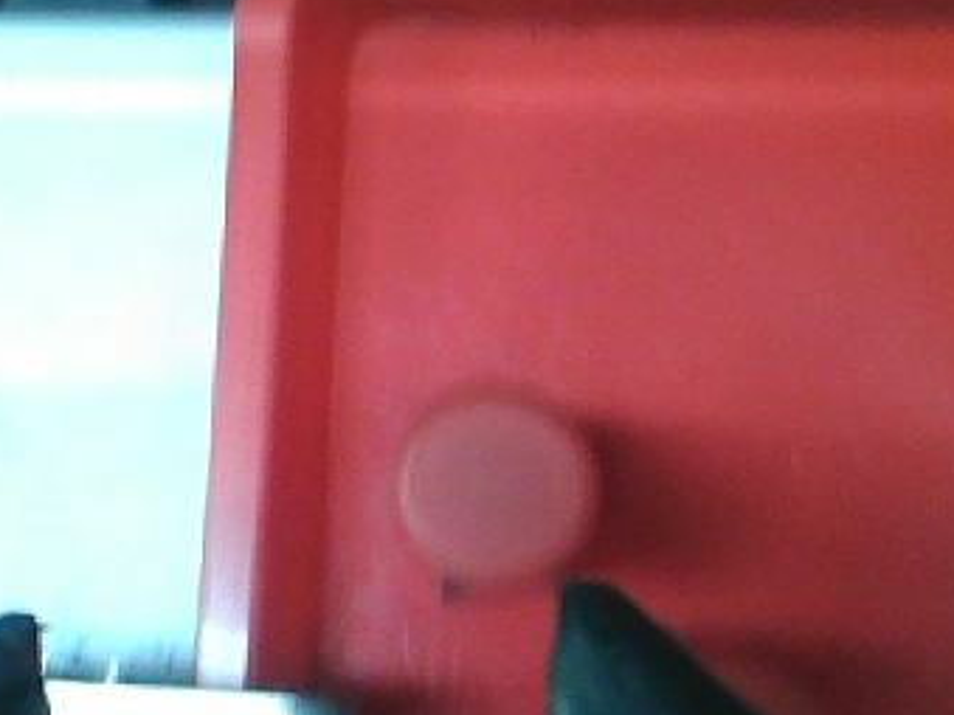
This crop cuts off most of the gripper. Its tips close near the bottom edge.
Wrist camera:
**Is the tool tip closer to the red tray at (831, 226) or the red dome-capped push button at (499, 474)?**
The red dome-capped push button is the closer one.

